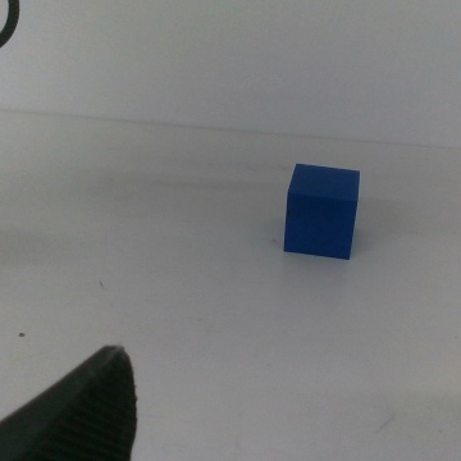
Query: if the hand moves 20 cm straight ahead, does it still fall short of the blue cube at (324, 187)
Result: Yes.
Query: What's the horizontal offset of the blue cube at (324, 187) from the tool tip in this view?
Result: It's 2.3 cm right.
